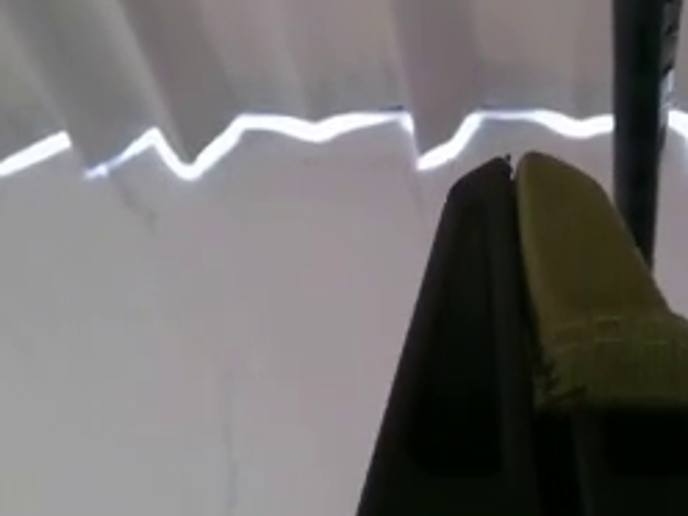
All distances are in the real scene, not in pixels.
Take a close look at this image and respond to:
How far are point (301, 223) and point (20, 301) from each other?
0.41 m

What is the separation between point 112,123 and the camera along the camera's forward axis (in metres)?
1.47

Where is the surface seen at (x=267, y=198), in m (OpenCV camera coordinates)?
(-0.112, -0.090, 1.382)

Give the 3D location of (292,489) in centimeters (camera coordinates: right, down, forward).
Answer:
(-5.7, 27.0, 107.8)

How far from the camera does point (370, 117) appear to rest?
4.646 feet

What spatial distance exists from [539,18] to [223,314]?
0.60 meters

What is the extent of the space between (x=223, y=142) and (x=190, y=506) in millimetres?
608

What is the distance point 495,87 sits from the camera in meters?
1.35

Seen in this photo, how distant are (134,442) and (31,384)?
0.19 meters

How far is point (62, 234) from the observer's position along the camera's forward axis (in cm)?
141.8

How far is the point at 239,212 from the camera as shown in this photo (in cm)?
137.7

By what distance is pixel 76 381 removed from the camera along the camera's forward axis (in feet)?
4.06

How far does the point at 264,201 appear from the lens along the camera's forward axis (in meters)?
1.38

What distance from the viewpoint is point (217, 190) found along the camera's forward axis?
141.5cm

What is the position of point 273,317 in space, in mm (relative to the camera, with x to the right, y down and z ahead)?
(-92, 80, 1241)

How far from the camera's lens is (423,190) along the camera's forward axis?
52.26 inches

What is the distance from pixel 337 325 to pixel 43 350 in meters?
0.41

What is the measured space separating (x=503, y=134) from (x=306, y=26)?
1.104 ft
